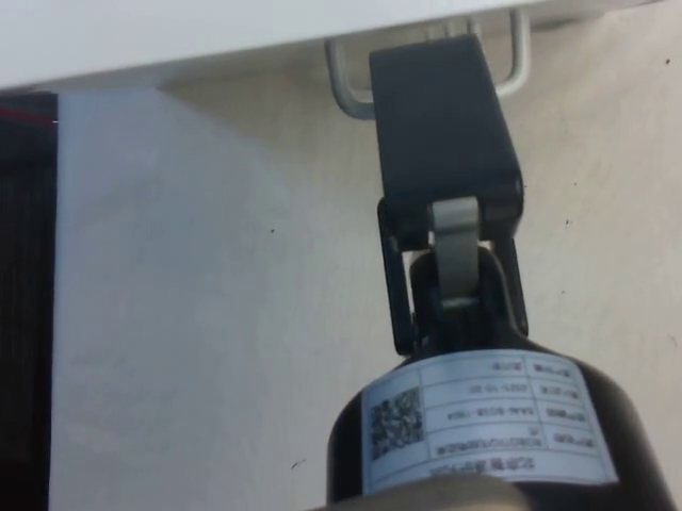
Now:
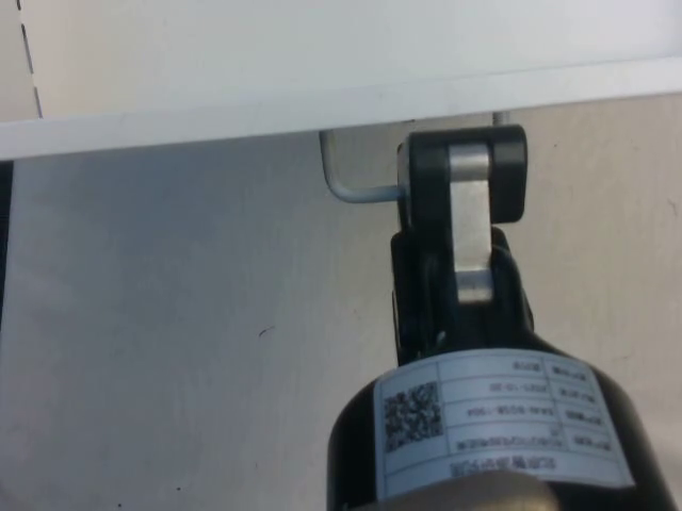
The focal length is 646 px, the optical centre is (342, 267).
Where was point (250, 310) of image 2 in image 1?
[283, 446]
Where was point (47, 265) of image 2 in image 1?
[90, 416]
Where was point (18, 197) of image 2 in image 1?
[59, 358]
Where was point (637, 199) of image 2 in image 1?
[640, 336]
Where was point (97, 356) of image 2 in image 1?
[141, 492]
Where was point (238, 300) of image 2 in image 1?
[271, 438]
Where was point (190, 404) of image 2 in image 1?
out of view
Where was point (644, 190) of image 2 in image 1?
[646, 327]
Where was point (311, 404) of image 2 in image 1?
out of view
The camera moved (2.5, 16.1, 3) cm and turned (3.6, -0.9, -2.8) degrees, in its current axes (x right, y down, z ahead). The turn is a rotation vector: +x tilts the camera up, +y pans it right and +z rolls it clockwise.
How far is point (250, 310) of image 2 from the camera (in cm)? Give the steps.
In image 1: (283, 446)
Lens distortion: small
Without the rotation = (283, 446) rotated by (-3.6, 0.9, 2.8) degrees = (282, 487)
Parallax in y = 487 - 310 = 177 px
Pixels from centre = 487 - 267 = 220 px
Depth = (focal length × move down - pixels from centre × move ahead) / parallax = (646 × 16.1 - 220 × 3) / 177 = (10400.6 - 660) / 177 = 9740.6 / 177 = 55.0 cm
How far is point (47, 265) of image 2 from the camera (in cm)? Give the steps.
In image 1: (90, 416)
Lens distortion: small
Without the rotation = (90, 416) rotated by (-3.6, 0.9, 2.8) degrees = (90, 446)
Parallax in y = 446 - 265 = 181 px
Pixels from centre = 446 - 267 = 179 px
Depth = (focal length × move down - pixels from centre × move ahead) / parallax = (646 × 16.1 - 179 × 3) / 181 = (10400.6 - 537) / 181 = 9863.6 / 181 = 54.5 cm
